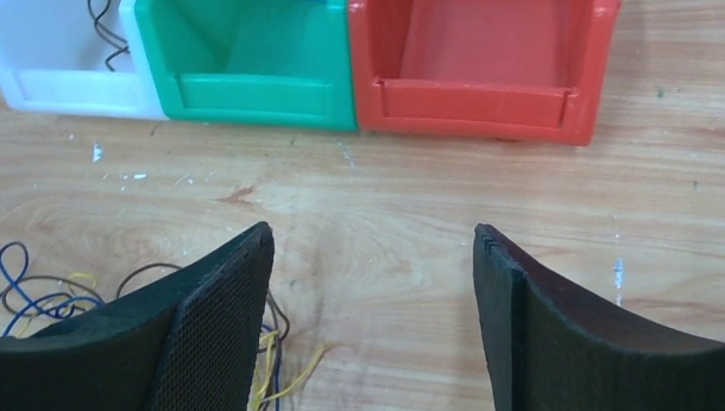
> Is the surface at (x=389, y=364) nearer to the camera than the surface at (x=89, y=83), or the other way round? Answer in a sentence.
The surface at (x=389, y=364) is closer to the camera.
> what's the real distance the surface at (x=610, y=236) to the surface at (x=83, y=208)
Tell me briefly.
About 0.32 m apart.
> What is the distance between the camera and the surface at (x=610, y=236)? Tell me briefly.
Somewhere near 0.25 m.
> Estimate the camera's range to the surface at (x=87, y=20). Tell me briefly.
0.38 m from the camera.
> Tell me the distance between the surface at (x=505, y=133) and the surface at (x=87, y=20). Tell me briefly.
Looks like 0.32 m.
